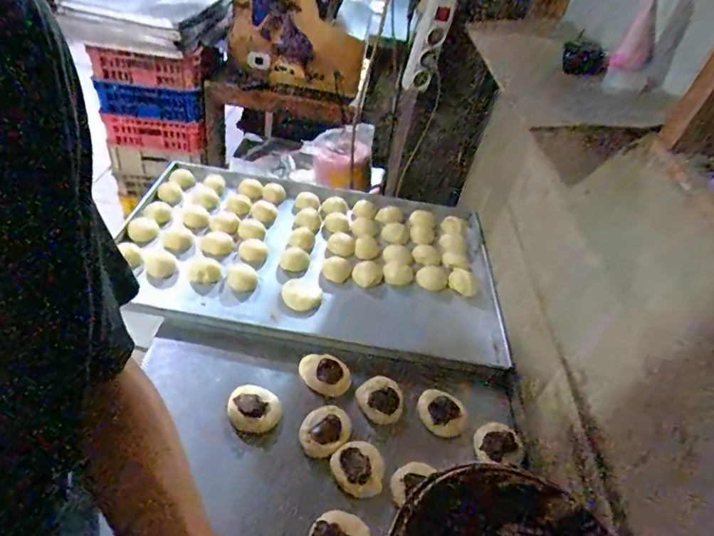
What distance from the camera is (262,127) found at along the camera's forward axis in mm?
2265

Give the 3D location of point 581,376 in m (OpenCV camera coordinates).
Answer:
(0.260, 0.127, 0.563)

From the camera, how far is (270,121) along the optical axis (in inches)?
85.47

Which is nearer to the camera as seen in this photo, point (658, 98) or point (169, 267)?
point (658, 98)

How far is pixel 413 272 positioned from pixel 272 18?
1.252 metres

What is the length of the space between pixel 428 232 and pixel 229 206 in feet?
1.439

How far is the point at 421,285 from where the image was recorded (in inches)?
36.53

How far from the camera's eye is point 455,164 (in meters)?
1.237

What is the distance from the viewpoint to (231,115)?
2.357 meters

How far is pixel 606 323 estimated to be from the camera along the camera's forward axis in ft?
1.963

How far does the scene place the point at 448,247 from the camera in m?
1.003

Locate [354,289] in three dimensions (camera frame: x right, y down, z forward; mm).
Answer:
(-6, 39, 861)

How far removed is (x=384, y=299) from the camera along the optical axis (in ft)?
2.833

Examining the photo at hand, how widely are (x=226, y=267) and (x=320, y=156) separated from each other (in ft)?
2.299

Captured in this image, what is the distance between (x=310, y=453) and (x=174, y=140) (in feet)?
5.426

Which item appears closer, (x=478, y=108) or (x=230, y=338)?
(x=230, y=338)

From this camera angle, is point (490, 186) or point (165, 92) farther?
point (165, 92)

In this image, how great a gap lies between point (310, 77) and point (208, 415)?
145.0 cm

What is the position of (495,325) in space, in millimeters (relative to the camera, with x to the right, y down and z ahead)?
(239, 100, 830)

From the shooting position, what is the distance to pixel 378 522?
1.794 ft

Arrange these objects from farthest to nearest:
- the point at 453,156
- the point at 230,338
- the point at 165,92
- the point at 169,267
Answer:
the point at 165,92
the point at 453,156
the point at 169,267
the point at 230,338

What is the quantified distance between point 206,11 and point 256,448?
2.230 m

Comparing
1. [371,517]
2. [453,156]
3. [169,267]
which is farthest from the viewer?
[453,156]
